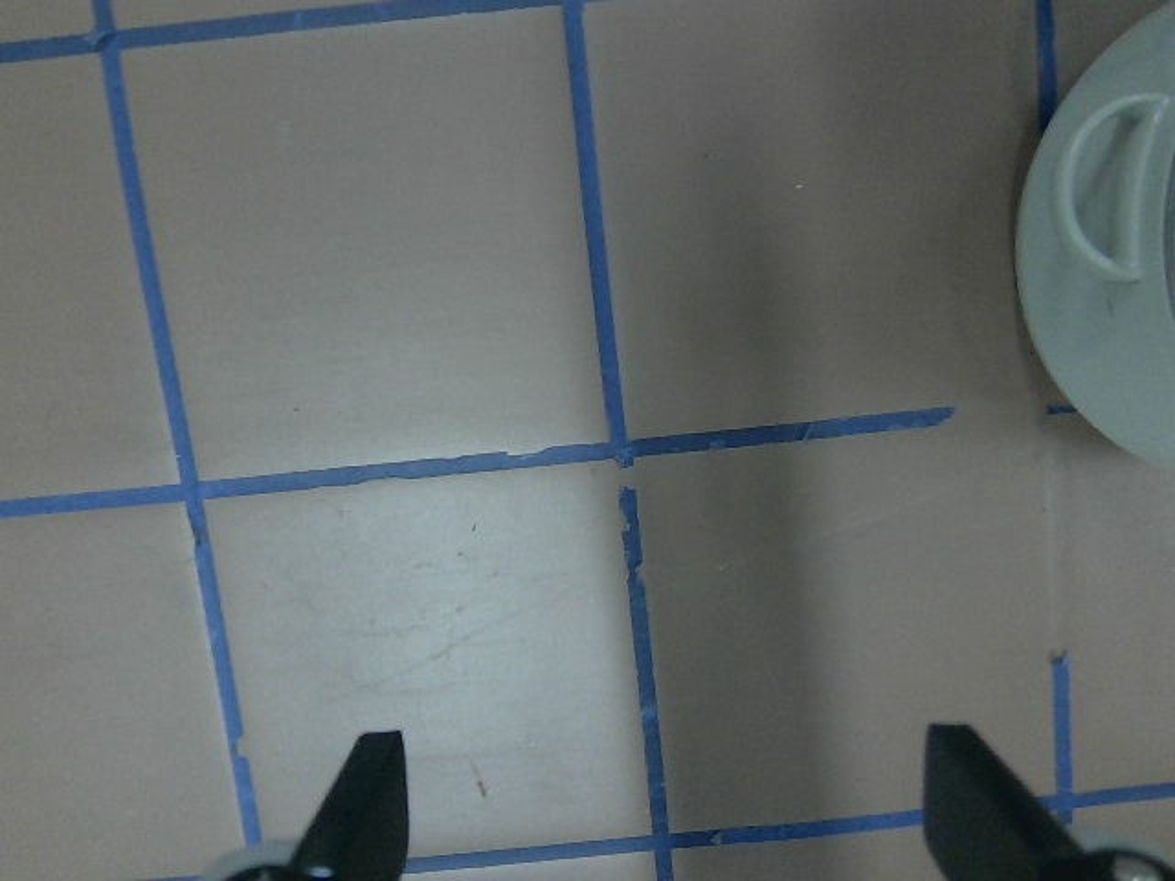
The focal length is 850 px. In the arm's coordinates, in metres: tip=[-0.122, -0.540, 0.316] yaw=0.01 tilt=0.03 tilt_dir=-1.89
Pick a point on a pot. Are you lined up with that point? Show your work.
Pot: pixel (1113, 322)
Where the gripper would land: (620, 471)
Offset right in the image ≈ 0.235 m
Offset up in the image ≈ 0.081 m
Image right, in the arm's axes = (cos(yaw), sin(yaw)) = (cos(0.01), sin(0.01)) = (1.000, 0.010)
Image up, in the arm's axes = (-sin(yaw), cos(yaw)) = (-0.010, 1.000)
Move = offset right × image right + offset up × image up = 0.235 × (1.000, 0.010) + 0.081 × (-0.010, 1.000) = (0.234, 0.083) m
New position = tip + move = (-0.122, -0.540) + (0.234, 0.083) = (0.112, -0.457) m
Distance to move = √(0.234² + 0.083²) = 0.248 m
Lined up (within 0.02 m)? 0.248 ≥ 0.02, so no
